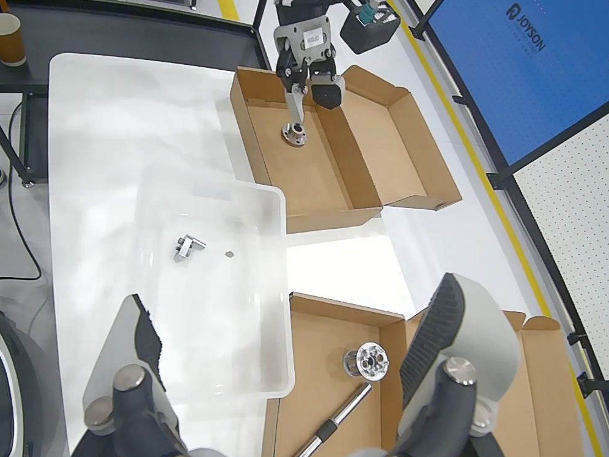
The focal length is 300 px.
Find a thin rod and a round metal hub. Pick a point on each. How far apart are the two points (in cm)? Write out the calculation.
Thin rod: at (328, 425), depth ≈ 43.4 cm
Round metal hub: at (365, 363), depth ≈ 44.7 cm
Gap across the image ≈ 10.3 cm
Depth gap = 44.7 - 43.4 = 1.3 cm
Total distance = √(gap across the image² + depth gap²) = √(10.3² + 1.3²) = 10.4 cm
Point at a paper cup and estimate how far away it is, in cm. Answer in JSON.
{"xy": [5, 36], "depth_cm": 54.6}
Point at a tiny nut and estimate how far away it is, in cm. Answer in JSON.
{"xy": [230, 254], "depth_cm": 48.2}
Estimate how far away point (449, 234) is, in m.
1.589
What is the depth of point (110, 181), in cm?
44.6
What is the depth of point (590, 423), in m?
1.524
